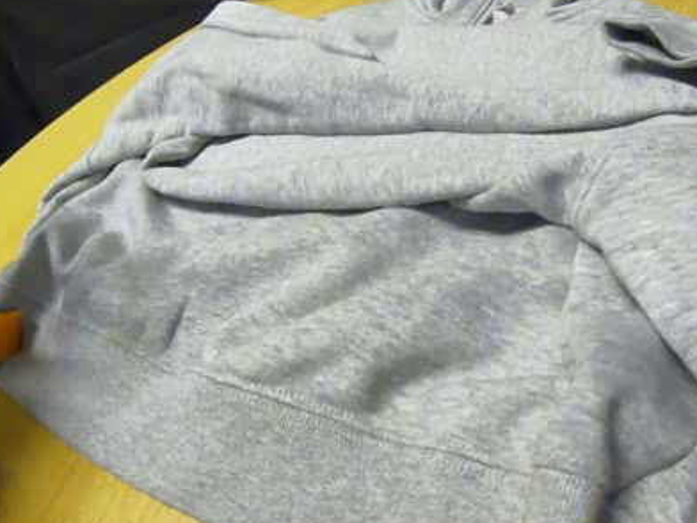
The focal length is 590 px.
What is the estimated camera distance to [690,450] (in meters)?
0.127

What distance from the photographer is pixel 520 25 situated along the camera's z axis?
0.332 m

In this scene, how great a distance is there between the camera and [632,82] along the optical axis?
0.234 metres

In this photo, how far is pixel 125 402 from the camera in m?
0.220

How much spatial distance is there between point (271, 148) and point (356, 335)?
16.4 cm

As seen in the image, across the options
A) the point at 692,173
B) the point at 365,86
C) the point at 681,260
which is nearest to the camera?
the point at 681,260

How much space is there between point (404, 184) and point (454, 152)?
0.028 metres

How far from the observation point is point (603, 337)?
15.3 cm

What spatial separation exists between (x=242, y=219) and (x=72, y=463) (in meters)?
0.150

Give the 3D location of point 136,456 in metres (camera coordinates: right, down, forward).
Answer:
(-0.088, 0.079, 0.201)

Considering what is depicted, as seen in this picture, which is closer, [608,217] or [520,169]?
[608,217]

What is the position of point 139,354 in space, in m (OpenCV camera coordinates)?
(-0.094, 0.041, 0.235)

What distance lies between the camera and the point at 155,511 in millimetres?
185

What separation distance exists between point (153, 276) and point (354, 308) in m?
0.111

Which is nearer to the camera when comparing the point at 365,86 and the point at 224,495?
the point at 224,495

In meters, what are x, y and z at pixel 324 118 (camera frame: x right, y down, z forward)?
(-0.017, -0.086, 0.302)

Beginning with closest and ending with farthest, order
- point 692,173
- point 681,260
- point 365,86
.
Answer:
1. point 681,260
2. point 692,173
3. point 365,86

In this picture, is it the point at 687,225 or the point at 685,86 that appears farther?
the point at 685,86

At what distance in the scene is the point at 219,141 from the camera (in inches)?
13.78

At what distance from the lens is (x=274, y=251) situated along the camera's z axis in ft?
0.808

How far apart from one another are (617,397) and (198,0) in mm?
811

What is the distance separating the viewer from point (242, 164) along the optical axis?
31.8 cm

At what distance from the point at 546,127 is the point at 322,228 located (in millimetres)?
113
